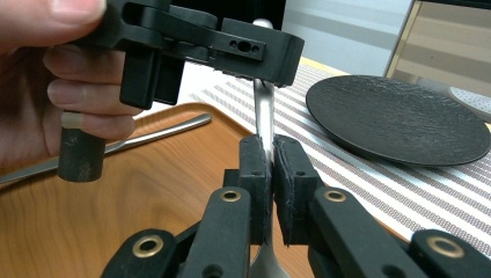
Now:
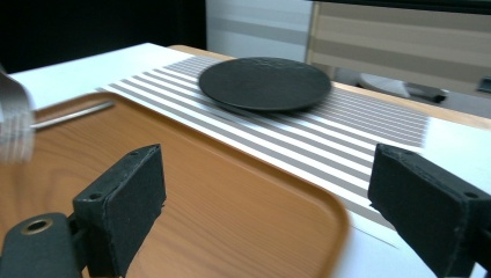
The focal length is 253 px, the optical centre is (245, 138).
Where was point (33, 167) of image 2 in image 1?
[134, 198]
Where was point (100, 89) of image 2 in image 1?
[195, 98]
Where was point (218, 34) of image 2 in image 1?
[293, 28]
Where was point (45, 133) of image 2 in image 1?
[142, 149]
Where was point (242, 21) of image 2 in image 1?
[322, 16]
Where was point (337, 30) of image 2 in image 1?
[437, 36]
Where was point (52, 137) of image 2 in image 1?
[151, 156]
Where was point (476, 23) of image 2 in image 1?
out of view
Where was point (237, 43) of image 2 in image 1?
[312, 40]
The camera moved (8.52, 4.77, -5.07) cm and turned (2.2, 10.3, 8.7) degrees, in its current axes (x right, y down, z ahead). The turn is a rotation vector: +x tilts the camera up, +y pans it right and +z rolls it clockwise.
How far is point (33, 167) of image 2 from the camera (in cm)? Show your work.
In image 1: (134, 198)
Lens distortion: small
Corrected for the turn = (134, 198) rotated by (-2.2, -10.3, -8.7) degrees = (86, 237)
Shift in y = 237 - 167 = 70 px
Pixels from centre = 237 - 138 = 99 px
Depth = (focal length * move down - pixels from centre * move ahead) / shift = (253 * 4.77 - 99 * (-5.07)) / 70 = (1206.81 - (-501.93)) / 70 = 1708.74 / 70 = 24.4 cm
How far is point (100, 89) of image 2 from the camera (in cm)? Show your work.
In image 1: (195, 98)
Lens distortion: small
Corrected for the turn = (195, 98) rotated by (-2.2, -10.3, -8.7) degrees = (141, 118)
Shift in x = 141 - 100 = 41 px
Pixels from centre = 141 - 245 = -104 px
Depth = (focal length * move right - pixels from centre * move ahead) / shift = (253 * 8.52 - (-104) * (-5.07)) / 41 = (2155.56 - 527.28) / 41 = 1628.28 / 41 = 39.7 cm
